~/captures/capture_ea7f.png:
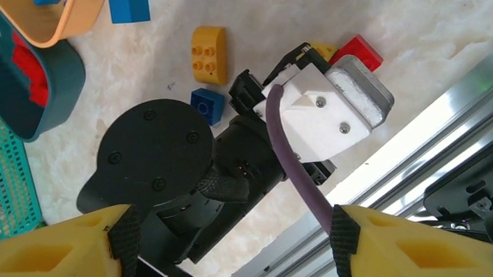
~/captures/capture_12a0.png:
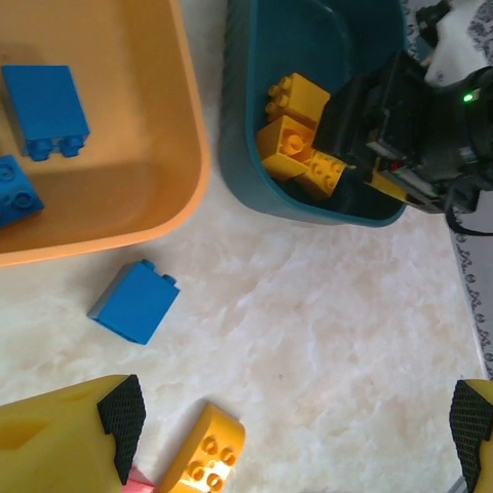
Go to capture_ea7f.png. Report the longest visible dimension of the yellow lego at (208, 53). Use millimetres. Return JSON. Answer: {"answer_mm": 60}
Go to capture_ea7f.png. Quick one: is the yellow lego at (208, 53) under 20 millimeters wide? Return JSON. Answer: {"answer": false}
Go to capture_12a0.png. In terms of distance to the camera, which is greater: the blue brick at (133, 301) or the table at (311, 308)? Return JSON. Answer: {"answer": "table"}
